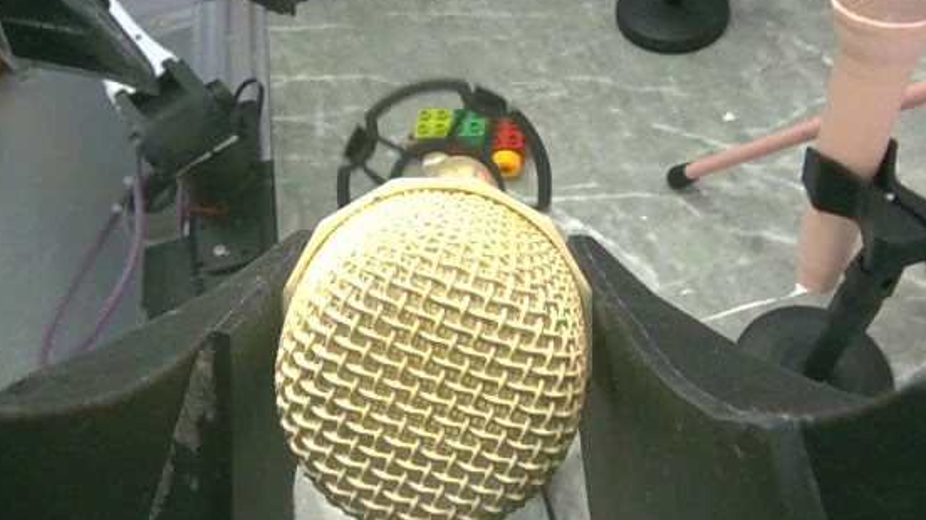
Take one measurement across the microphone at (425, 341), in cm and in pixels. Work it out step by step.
Real span ≈ 4.9 cm
Edge pixels: (351, 203), (516, 509)
Span in the image = √((516 - 351)² + (509 - 203)²) = 348 px
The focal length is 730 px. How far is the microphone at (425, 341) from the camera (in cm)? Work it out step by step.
Depth = focal length · real span / span in the image = 730 · 4.9 / 348 = 10.3 cm
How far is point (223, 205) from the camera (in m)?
0.689
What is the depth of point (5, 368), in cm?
63.4
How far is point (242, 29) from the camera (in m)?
0.855
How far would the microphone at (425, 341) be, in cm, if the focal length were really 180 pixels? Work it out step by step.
Depth = focal length · real span / span in the image = 180 · 4.9 / 348 = 2.5 cm
